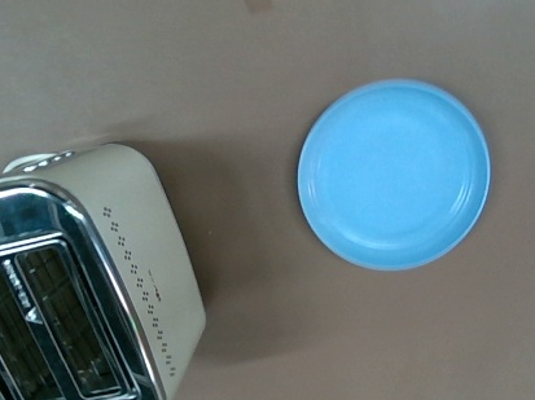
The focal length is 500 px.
<question>Toward which side of the frame must the toaster be moved to get to the blue plate @ column 395, row 158? Say left or right.</question>
<answer>right</answer>
<question>Does the blue plate @ column 395, row 158 have a width larger than 100 mm? Yes or no?</question>
<answer>yes</answer>
<question>Considering only the vertical axis of the image, is the toaster down or up from the blue plate @ column 395, row 158?</question>
<answer>down</answer>
